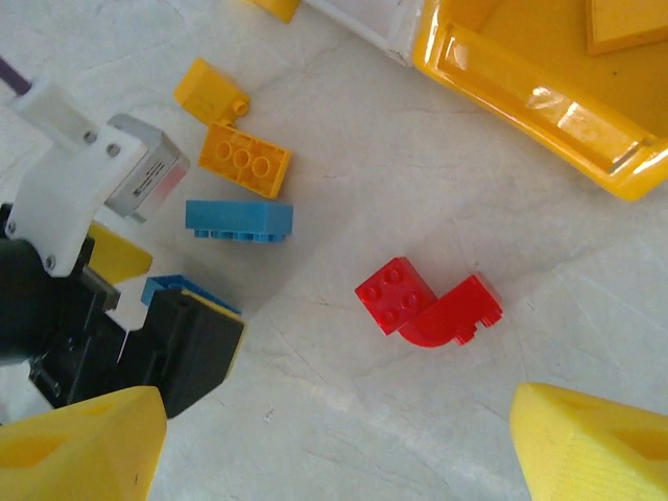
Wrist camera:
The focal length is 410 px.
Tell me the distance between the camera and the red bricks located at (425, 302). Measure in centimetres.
21.3 cm
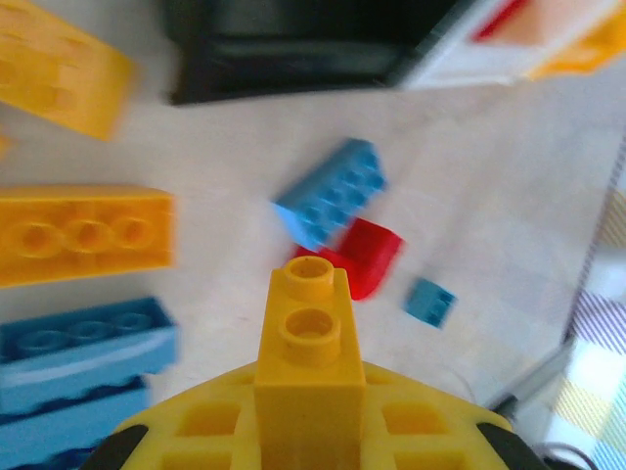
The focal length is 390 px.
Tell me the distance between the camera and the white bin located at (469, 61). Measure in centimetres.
20.9 cm
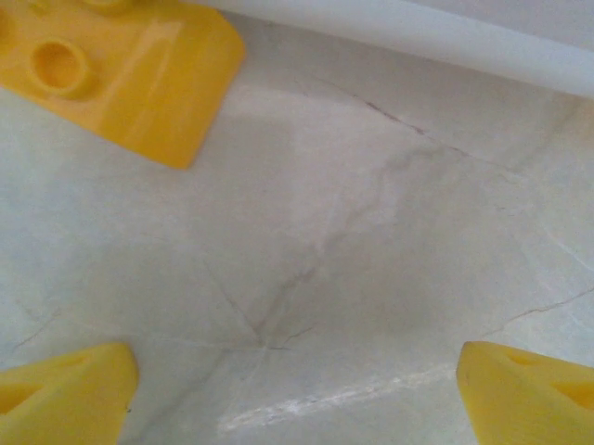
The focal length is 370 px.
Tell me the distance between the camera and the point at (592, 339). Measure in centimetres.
11.5 cm
